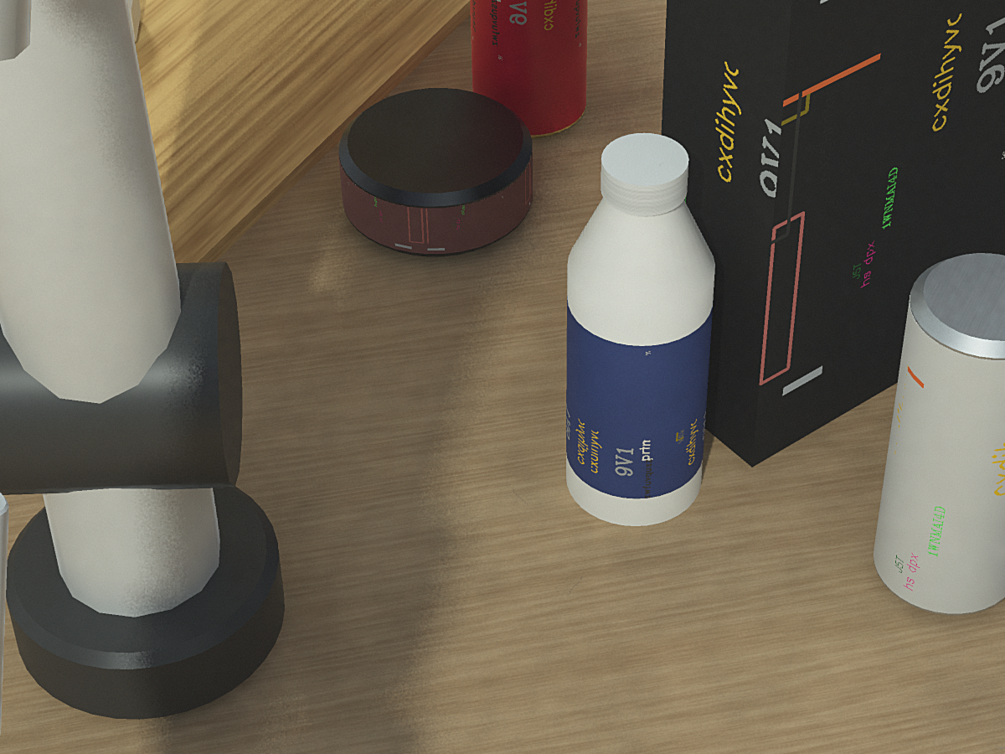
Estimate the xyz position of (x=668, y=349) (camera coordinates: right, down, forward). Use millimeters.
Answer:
(59, -10, 799)

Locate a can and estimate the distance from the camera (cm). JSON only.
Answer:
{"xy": [948, 444], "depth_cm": 76.2}

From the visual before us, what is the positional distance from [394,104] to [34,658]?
328 mm

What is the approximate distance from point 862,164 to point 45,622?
33.2 centimetres

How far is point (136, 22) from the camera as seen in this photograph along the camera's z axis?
1085 mm

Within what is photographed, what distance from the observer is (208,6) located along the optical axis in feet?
3.644

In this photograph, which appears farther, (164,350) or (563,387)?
(563,387)

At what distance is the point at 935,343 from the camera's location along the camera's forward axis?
29.13 inches

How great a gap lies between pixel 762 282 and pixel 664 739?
0.169 meters

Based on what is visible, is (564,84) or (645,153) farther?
(564,84)

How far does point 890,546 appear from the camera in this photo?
0.814 m

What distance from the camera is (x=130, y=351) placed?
695 mm

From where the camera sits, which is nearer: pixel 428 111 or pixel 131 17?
pixel 428 111

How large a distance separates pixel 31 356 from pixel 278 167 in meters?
0.331

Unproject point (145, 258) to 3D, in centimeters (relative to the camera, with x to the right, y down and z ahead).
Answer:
(-10.7, -3.6, 67.4)

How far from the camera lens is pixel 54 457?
716 mm

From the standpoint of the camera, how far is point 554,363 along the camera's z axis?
36.48 inches

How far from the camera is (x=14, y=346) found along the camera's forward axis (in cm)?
70.2
